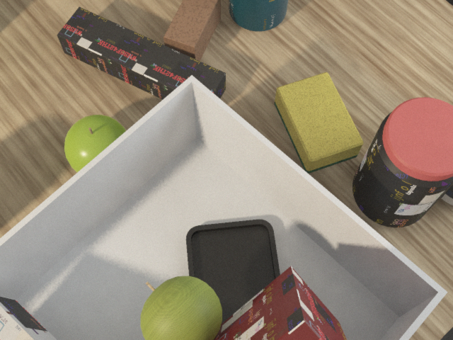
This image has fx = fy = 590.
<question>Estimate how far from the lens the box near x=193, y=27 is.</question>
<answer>682 millimeters</answer>
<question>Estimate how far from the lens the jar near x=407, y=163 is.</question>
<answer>511 millimeters</answer>
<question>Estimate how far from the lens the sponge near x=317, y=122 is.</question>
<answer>644 millimeters</answer>
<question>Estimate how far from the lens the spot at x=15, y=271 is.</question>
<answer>554 millimeters</answer>
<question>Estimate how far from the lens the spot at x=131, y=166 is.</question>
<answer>590 millimeters</answer>
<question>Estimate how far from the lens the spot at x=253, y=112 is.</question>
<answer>689 millimeters</answer>
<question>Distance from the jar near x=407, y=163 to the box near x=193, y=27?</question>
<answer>305 millimeters</answer>
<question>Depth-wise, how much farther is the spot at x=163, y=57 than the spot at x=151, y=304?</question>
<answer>199 millimeters</answer>
